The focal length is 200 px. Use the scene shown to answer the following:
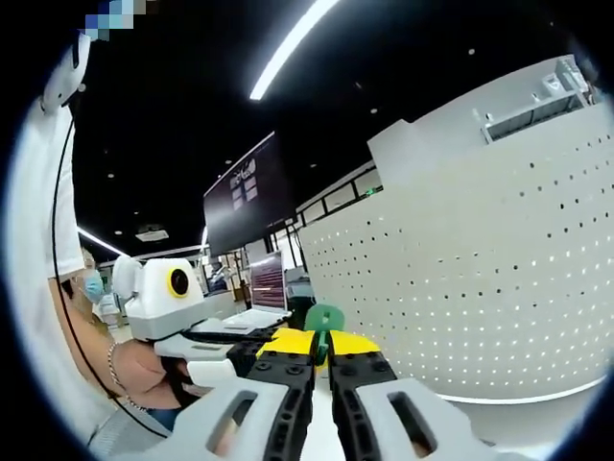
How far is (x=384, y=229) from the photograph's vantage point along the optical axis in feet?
0.978

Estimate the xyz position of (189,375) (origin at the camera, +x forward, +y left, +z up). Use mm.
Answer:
(97, 92, -99)

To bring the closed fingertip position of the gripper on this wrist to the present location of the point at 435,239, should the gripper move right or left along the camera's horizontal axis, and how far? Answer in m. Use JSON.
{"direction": "right", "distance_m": 0.140}

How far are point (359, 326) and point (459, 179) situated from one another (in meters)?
0.315

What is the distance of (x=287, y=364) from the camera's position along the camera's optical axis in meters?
0.067

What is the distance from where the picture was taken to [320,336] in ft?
0.373

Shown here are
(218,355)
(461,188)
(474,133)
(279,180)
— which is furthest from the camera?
(474,133)

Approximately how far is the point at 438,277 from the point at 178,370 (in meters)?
0.299

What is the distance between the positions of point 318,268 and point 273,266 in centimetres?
40.2

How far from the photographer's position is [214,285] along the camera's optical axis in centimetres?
447.9

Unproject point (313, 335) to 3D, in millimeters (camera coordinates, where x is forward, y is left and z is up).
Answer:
(102, 3, -55)

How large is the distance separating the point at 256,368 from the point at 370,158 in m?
3.949

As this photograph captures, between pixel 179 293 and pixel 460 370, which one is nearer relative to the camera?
pixel 179 293

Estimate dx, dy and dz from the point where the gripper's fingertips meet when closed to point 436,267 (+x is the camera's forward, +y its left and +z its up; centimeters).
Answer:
(10.9, -14.5, 1.4)

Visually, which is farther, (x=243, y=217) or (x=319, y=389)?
(x=243, y=217)

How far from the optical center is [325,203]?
15.593 ft

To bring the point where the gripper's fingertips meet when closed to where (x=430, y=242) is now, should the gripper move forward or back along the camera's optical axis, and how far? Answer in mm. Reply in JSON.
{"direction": "forward", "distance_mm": 112}

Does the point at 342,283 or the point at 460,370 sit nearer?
the point at 460,370

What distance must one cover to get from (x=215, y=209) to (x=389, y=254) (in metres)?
0.877

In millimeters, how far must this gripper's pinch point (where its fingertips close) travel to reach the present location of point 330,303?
321

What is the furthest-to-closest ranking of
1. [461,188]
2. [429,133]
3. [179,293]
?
[429,133] > [461,188] > [179,293]

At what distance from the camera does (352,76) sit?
186.4cm

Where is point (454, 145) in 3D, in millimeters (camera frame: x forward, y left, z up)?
(2018, -1768, 1181)

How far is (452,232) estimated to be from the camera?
0.697ft

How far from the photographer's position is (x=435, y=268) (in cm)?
23.7

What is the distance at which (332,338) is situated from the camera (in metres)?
0.100

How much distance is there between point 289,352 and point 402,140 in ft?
10.011
